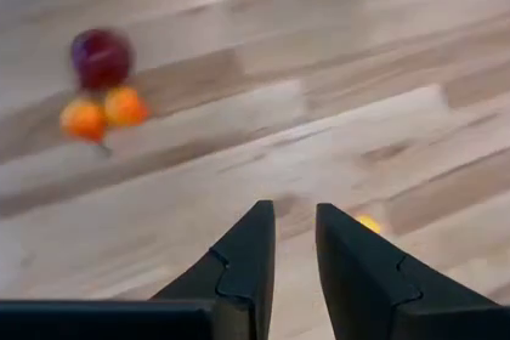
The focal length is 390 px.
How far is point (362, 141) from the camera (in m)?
0.388
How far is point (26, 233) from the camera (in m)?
0.318
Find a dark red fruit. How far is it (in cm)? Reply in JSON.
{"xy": [101, 51], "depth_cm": 30.1}
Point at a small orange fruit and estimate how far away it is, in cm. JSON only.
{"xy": [125, 107], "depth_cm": 31.9}
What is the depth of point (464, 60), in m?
0.420
